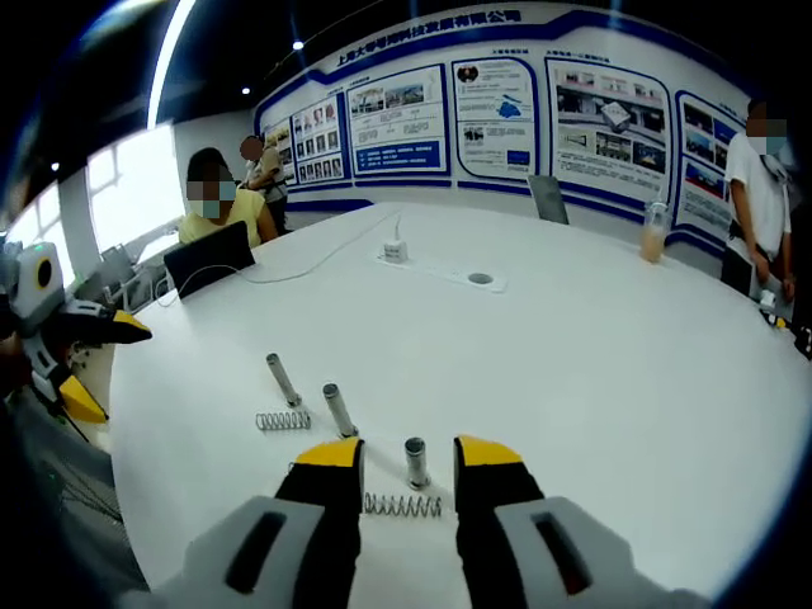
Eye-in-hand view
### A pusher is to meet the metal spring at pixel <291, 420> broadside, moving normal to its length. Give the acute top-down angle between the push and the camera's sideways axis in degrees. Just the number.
85

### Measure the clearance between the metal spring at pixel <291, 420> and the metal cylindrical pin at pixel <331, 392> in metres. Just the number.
0.03

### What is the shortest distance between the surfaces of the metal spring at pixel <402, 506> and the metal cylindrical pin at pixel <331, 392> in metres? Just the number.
0.05

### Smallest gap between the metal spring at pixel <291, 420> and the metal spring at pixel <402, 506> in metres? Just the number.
0.09

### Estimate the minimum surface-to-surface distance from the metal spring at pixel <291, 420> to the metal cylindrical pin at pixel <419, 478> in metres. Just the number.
0.10

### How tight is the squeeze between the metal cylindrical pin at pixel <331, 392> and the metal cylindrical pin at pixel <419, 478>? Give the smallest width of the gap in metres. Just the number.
0.06

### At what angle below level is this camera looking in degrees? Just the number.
31

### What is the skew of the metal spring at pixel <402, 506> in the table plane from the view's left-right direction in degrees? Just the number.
4

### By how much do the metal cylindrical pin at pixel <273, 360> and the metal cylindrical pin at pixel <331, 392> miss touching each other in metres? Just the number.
0.06

